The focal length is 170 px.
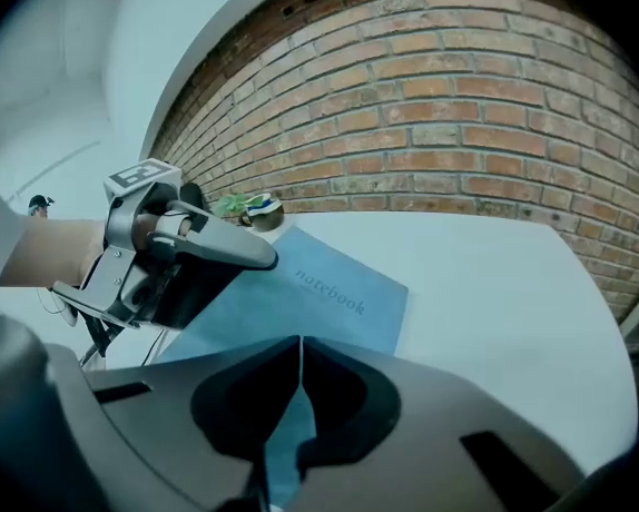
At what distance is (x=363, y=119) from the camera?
0.365 metres

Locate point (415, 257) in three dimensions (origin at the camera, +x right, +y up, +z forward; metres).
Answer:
(0.144, -0.002, 0.236)

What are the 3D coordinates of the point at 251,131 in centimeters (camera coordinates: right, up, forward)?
(-24.9, 47.0, 51.7)

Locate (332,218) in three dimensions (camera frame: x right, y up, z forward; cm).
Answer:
(3.2, 9.3, 41.4)

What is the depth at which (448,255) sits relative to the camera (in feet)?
0.726

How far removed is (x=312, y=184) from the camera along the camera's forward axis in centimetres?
55.1

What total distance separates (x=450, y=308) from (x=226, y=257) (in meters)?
0.226

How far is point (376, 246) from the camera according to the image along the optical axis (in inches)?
11.01

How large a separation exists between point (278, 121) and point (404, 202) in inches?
18.49

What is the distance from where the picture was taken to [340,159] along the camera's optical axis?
1.508ft

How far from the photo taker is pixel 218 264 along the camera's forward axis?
0.134 meters

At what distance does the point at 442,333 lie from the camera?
0.140 metres

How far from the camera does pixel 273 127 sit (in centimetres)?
47.6

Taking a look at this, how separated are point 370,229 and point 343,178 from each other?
24.7cm

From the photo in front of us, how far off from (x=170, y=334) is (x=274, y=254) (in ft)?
0.812

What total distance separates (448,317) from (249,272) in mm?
202

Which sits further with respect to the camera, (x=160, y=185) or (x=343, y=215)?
(x=343, y=215)

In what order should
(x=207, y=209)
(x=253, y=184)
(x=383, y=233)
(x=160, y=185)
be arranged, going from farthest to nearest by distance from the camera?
(x=207, y=209), (x=253, y=184), (x=383, y=233), (x=160, y=185)

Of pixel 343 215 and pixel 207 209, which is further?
pixel 207 209

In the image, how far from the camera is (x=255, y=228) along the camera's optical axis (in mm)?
459

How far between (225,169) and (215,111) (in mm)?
275

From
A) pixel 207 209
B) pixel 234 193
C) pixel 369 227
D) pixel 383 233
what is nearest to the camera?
pixel 383 233

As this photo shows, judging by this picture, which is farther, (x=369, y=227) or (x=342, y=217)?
(x=342, y=217)
